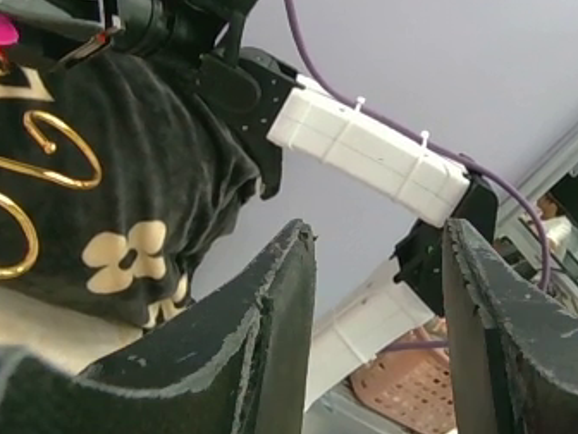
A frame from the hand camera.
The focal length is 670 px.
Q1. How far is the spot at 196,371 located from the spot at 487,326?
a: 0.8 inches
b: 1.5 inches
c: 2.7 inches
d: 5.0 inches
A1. b: 1.5 inches

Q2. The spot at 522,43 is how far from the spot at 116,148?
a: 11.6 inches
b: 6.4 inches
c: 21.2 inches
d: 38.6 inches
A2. c: 21.2 inches

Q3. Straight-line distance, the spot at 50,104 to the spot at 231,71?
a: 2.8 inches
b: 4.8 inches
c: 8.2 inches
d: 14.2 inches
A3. c: 8.2 inches

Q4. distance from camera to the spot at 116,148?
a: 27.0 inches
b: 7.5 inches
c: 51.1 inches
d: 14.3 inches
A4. a: 27.0 inches

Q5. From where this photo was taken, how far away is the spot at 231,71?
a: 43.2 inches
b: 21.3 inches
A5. b: 21.3 inches

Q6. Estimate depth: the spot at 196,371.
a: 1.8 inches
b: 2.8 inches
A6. b: 2.8 inches

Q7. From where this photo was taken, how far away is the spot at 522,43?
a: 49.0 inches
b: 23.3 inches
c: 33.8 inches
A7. c: 33.8 inches

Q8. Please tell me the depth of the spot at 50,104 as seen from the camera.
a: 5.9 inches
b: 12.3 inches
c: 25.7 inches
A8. c: 25.7 inches

